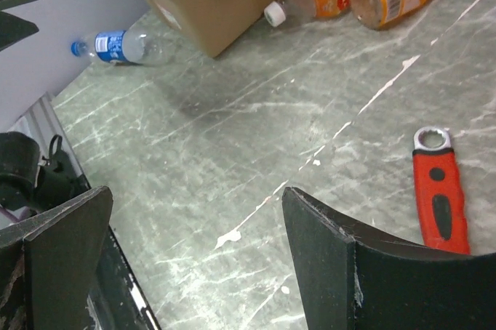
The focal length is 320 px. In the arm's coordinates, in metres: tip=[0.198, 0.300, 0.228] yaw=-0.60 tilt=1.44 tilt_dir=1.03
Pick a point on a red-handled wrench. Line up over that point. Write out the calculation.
Red-handled wrench: at (436, 200)
Spot straight below the gripper: (295, 276)
Gap right in the picture ≈ 0.136 m
Gap up in the picture ≈ 0.051 m
Picture right, in the arm's axes = (cos(yaw), sin(yaw)) = (cos(-0.60), sin(-0.60)) = (0.825, -0.565)
Picture up, in the arm's axes = (-sin(yaw), cos(yaw)) = (0.565, 0.825)
Move = gap right * picture right + gap up * picture up = 0.136 * (0.825, -0.565) + 0.051 * (0.565, 0.825) = (0.141, -0.035) m
New position = tip + move = (0.198, 0.300) + (0.141, -0.035) = (0.339, 0.265) m
Distance to move = sqrt(0.141^2 + (-0.035)^2) = 0.145 m
Lined up to begin with (within 0.02 m)? 0.145 >= 0.02, so no
